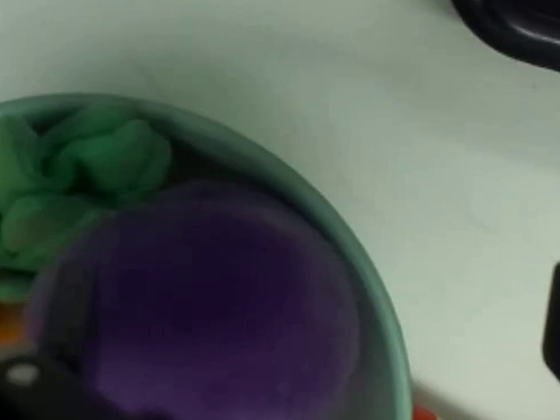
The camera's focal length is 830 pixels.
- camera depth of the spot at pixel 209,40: 0.28 metres
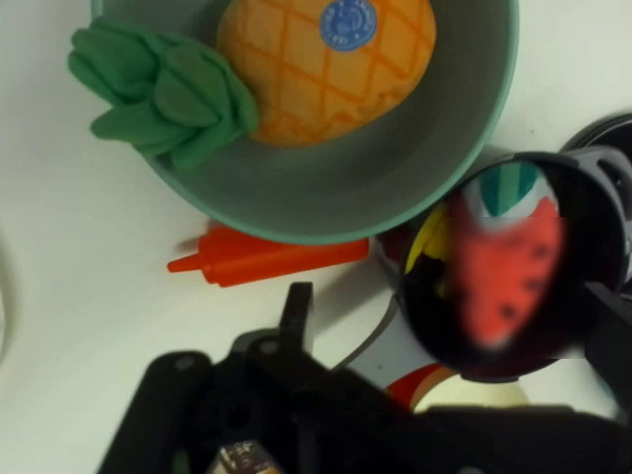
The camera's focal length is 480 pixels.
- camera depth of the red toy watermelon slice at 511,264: 0.23 metres
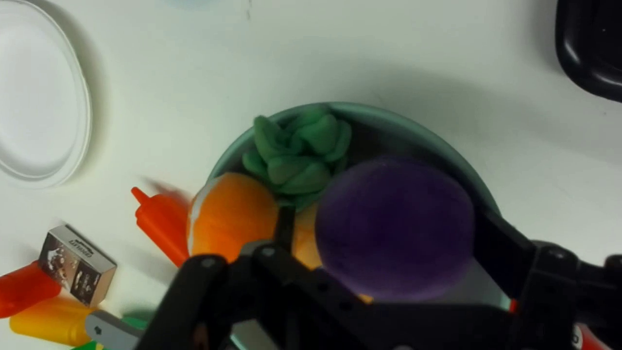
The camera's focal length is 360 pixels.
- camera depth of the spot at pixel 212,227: 0.18 metres
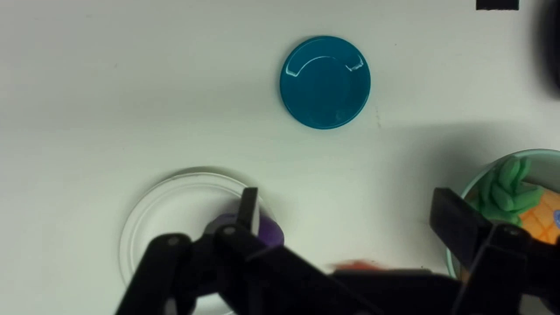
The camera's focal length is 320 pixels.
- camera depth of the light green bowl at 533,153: 0.29 metres
